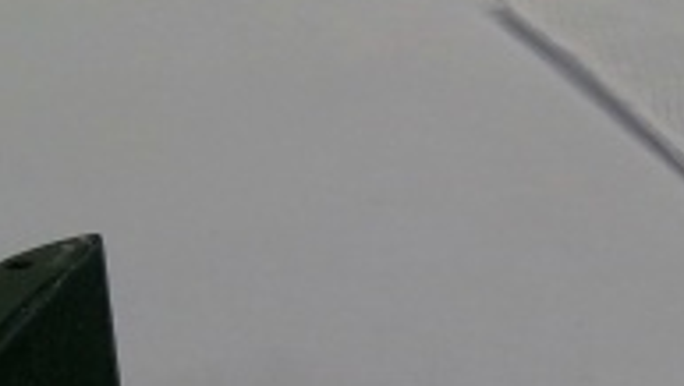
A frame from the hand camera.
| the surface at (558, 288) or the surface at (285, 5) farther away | the surface at (285, 5) |
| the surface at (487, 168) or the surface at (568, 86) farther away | the surface at (568, 86) |
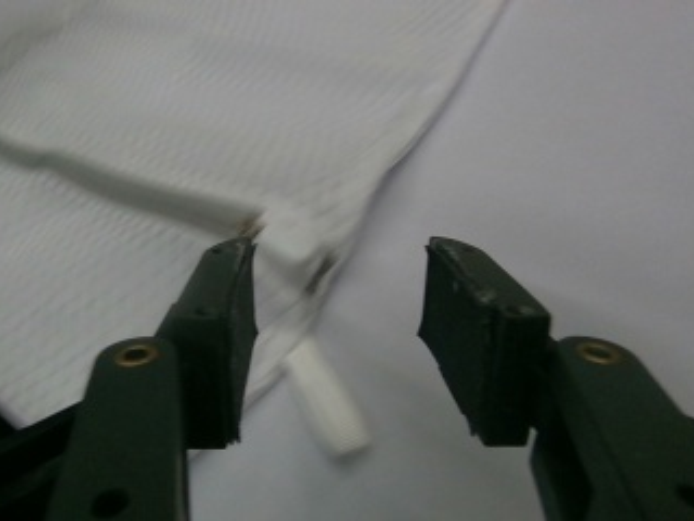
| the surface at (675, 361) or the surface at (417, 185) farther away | the surface at (417, 185) |
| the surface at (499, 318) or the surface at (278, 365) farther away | the surface at (278, 365) |
